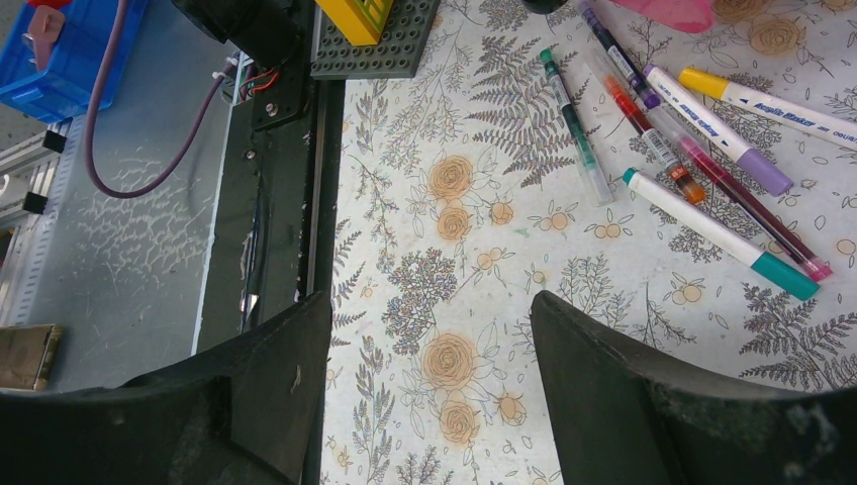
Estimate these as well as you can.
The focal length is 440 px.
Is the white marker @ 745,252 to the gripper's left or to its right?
right
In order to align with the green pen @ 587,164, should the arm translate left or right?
right
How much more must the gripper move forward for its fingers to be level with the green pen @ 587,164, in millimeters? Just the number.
160
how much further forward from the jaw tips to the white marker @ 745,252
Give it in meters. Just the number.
0.08
